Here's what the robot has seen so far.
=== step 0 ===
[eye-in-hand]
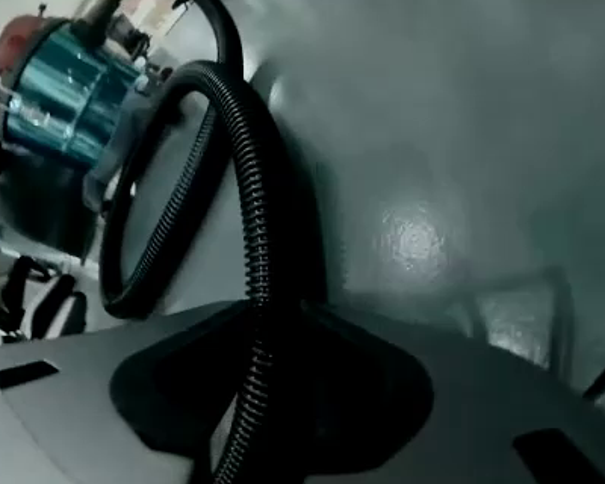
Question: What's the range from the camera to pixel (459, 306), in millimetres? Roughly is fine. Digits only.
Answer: 100

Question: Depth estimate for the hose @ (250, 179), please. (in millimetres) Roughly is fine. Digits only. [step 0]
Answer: 130

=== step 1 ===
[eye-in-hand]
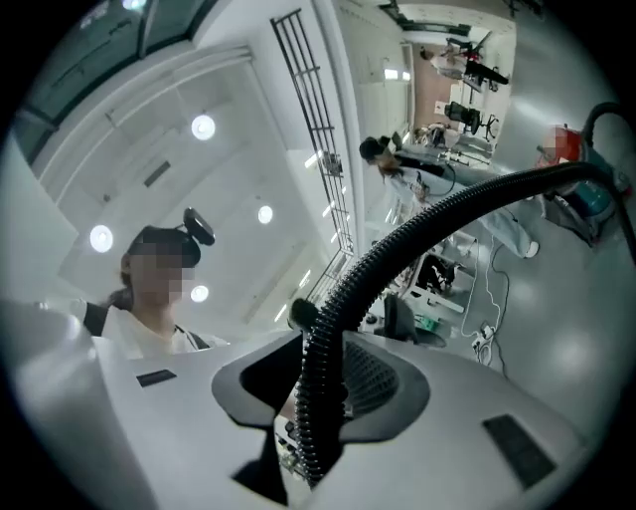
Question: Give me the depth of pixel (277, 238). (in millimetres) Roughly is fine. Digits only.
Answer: 6071

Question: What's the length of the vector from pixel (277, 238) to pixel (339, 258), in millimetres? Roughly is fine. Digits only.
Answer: 2921

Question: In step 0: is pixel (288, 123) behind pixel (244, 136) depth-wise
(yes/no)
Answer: Yes.

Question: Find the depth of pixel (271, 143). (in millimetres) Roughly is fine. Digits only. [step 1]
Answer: 3807

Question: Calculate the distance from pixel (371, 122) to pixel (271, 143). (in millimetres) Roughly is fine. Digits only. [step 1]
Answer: 3002

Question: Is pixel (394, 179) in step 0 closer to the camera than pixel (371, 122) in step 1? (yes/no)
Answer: Yes.

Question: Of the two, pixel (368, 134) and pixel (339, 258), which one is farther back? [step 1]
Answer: pixel (339, 258)

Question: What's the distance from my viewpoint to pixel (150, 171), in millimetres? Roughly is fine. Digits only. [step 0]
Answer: 369

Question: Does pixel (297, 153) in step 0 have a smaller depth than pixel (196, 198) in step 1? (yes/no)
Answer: Yes.

